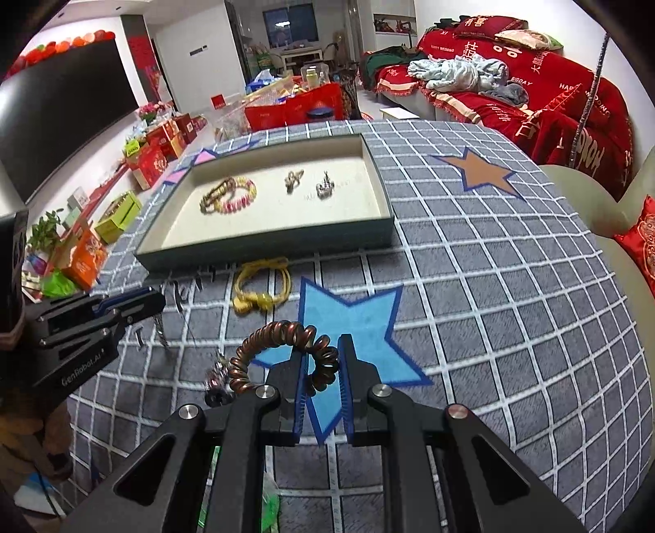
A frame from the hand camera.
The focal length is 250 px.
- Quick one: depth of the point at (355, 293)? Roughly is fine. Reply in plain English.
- Measured from the camera, the point at (355, 293) is 21 centimetres away.
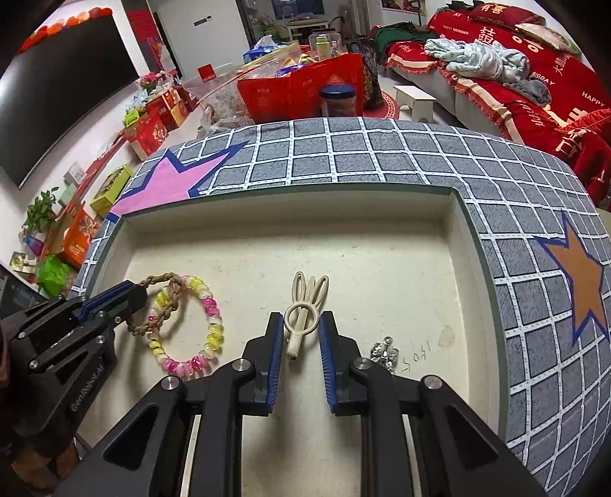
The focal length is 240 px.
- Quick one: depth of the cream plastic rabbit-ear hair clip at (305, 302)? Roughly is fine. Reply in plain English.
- Measured from the camera, the cream plastic rabbit-ear hair clip at (305, 302) is 13 centimetres away.
